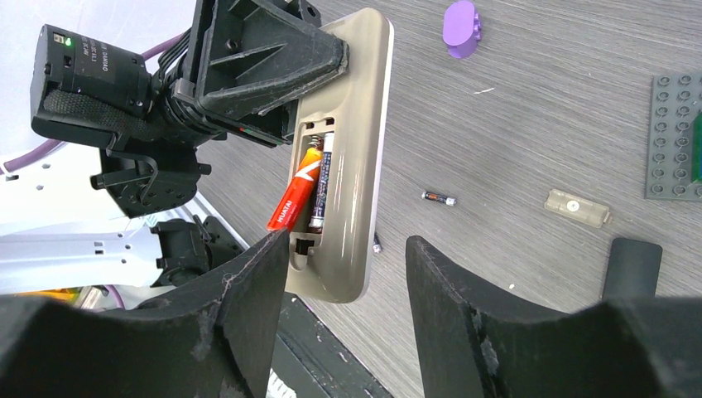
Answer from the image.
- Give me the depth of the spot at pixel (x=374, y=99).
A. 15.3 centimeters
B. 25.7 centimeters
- A
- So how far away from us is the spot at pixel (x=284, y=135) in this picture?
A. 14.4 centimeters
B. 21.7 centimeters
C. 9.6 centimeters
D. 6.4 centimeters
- B
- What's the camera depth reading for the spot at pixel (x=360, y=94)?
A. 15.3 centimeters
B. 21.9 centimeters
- A
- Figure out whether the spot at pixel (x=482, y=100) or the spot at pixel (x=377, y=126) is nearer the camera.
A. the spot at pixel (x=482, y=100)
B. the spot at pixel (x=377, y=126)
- B
